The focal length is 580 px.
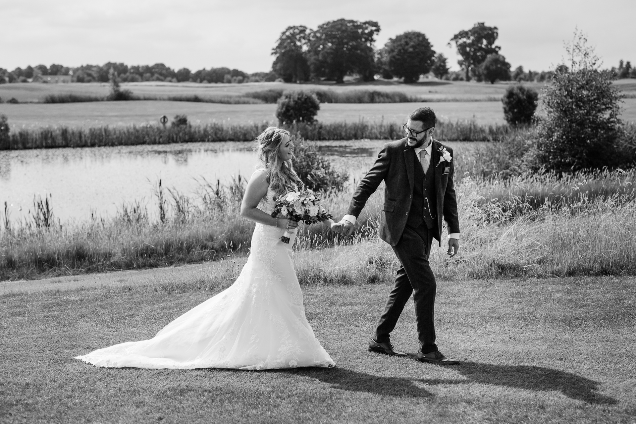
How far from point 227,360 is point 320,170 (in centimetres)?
1011

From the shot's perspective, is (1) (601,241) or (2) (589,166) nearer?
(1) (601,241)

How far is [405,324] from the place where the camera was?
5906mm

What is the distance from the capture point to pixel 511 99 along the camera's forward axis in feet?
94.4

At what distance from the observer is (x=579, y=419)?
3742 mm

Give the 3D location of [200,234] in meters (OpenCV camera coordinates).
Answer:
(-2.22, 0.42, 10.95)

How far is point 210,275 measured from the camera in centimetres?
787

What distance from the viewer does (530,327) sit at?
5.71 meters

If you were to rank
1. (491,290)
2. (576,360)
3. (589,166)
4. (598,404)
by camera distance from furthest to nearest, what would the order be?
(589,166), (491,290), (576,360), (598,404)

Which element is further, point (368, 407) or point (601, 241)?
point (601, 241)

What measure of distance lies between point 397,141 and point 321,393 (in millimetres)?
2165

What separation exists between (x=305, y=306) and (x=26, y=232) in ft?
23.7

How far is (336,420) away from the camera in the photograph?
3844mm

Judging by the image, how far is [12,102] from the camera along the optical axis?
163 feet

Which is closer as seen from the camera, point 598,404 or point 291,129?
point 598,404

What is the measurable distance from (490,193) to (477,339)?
269 inches

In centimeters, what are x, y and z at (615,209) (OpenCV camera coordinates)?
(497, -5, 971)

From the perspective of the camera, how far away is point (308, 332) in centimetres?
474

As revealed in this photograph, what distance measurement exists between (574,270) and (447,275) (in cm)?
170

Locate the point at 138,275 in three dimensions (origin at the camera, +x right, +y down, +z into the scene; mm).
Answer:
(-2791, 987, 9039)

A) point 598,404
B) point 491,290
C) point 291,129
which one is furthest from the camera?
point 291,129

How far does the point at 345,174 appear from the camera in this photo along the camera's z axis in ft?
50.0

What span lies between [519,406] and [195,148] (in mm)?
25130
